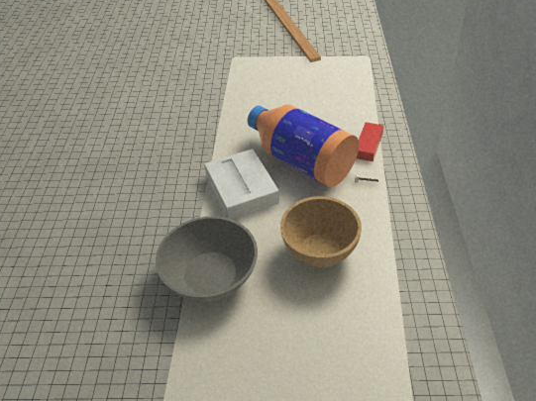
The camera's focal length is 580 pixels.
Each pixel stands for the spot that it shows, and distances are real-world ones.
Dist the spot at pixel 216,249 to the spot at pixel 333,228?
~13 cm
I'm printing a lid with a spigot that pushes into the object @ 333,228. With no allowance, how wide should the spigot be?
~7 cm
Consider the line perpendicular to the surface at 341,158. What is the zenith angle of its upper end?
~90°
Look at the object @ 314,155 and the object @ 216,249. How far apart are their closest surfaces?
~11 cm
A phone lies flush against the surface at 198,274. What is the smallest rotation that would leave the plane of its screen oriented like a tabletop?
~0°
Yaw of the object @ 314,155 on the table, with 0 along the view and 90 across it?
~46°
